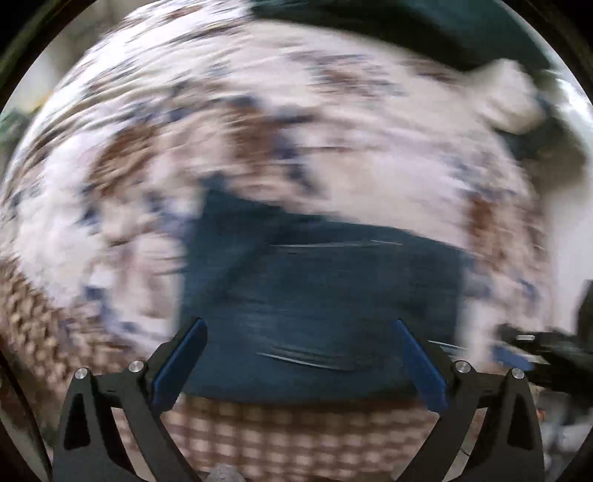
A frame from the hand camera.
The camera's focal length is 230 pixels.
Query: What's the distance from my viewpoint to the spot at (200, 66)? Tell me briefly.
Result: 31.1cm or so.
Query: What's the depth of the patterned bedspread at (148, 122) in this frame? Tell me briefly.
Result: Roughly 26.9cm from the viewpoint.
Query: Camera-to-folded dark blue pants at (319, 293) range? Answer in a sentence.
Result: The camera is 23.0cm from the folded dark blue pants at (319, 293).
